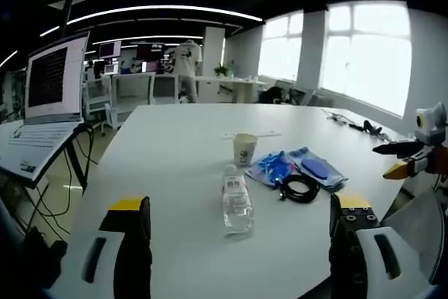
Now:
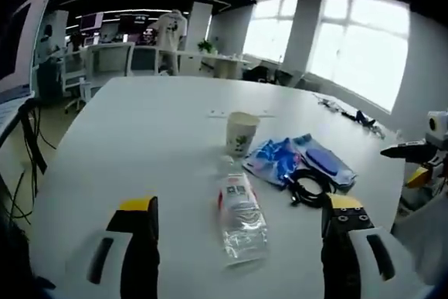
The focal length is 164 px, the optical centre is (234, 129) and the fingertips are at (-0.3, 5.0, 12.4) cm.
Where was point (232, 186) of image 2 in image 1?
[231, 182]
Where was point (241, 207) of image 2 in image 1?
[234, 194]
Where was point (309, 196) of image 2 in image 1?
[294, 194]
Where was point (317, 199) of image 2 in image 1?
[303, 197]
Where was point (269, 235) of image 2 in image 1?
[257, 218]
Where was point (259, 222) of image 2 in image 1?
[246, 203]
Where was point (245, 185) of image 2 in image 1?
[240, 181]
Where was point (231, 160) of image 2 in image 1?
[234, 167]
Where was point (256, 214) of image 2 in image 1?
[244, 198]
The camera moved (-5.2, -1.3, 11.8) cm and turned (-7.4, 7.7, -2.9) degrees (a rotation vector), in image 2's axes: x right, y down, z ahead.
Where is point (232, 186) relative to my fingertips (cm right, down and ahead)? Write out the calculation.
Match in image 1: (231, 182)
Lens distortion: small
Without the rotation = (231, 182) rotated by (7.4, -7.7, 2.9) degrees = (207, 159)
Parallax in y = 159 − 186 = -27 px
Pixels from centre = 159 − 129 = 30 px
Depth = (focal length × move down − pixels from centre × move ahead) ÷ parallax = (164 × (-1.3) − 30 × 11.8) ÷ (-27) = (-213.2 − 354) ÷ (-27) = -567.2 ÷ (-27) = 21.0 cm
Right of the camera ≈ -0.3 cm
Down from the camera ≈ 7.7 cm
Offset = (right, down, depth) − fingertips = (-0.3, 7.7, 21.0) − (-0.3, 5.0, 12.4) = (0.0, 2.7, 8.6) cm
Is that point where the fingertips would close? no
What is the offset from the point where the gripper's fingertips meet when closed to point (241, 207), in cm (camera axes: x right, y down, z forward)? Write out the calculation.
Match in image 1: (234, 194)
Lens distortion: small
Without the rotation = (234, 194) rotated by (7.4, -7.7, 2.9) degrees = (210, 170)
Parallax in y = 170 − 207 = -37 px
Pixels from centre = 170 − 129 = 41 px
Depth = (focal length × move down − pixels from centre × move ahead) ÷ parallax = (164 × (-1.3) − 41 × 11.8) ÷ (-37) = (-213.2 − 483.8) ÷ (-37) = -697 ÷ (-37) = 18.8 cm
Right of the camera ≈ 0.8 cm
Down from the camera ≈ 9.8 cm
Offset = (right, down, depth) − fingertips = (0.8, 9.8, 18.8) − (-0.3, 5.0, 12.4) = (1.1, 4.8, 6.4) cm
Is that point where the fingertips would close? no
